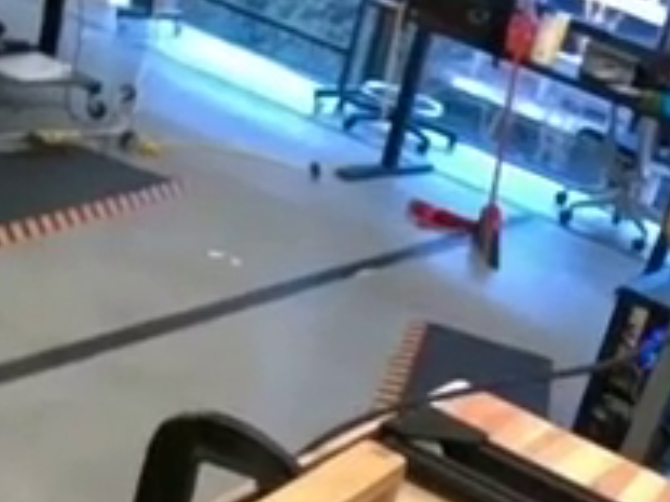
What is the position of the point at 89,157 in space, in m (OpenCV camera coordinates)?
(-0.893, -0.342, 4.453)

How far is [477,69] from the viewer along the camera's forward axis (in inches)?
198.59

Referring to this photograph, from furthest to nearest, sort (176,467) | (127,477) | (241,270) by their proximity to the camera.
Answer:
1. (241,270)
2. (127,477)
3. (176,467)

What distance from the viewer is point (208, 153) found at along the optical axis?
4.934m

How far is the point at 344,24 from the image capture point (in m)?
5.369

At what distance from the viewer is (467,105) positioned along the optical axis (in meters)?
5.097

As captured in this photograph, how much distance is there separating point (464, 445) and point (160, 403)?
6.462ft

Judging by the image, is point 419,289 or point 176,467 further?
point 419,289

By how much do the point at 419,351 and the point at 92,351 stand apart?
0.928m

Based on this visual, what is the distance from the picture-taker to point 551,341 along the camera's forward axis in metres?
3.671

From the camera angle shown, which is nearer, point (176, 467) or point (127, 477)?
point (176, 467)

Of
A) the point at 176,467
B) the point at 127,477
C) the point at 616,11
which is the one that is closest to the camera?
the point at 176,467

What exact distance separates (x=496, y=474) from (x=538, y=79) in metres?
4.328

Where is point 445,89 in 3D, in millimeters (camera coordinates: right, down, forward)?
(537, -768, 5138)

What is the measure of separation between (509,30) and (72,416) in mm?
2802

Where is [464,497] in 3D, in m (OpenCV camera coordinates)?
(0.088, 0.170, 0.720)

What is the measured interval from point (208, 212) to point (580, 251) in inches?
70.49

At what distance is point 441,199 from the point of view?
194.55 inches

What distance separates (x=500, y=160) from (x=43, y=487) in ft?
10.383

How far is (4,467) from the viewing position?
7.482 ft

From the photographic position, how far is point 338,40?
5410mm

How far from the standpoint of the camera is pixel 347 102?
5416 millimetres
